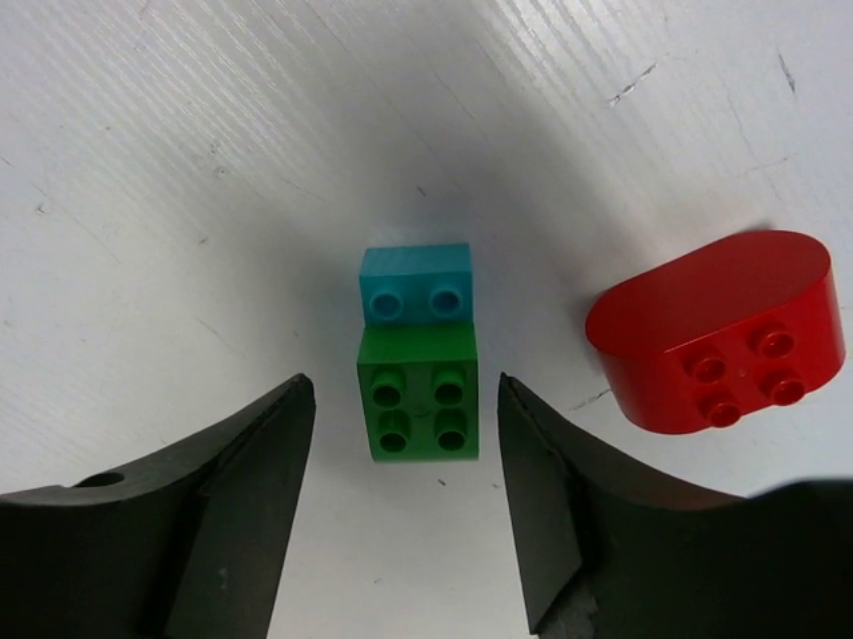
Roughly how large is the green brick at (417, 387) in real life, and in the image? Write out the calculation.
Actual size ~ 3.8 cm
Endpoints: (415, 327), (421, 460)
Size in the image = sqrt((421 - 415)**2 + (460 - 327)**2) = 133 px
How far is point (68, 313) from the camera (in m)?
0.17
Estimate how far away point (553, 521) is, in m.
0.08
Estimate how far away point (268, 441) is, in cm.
10.7
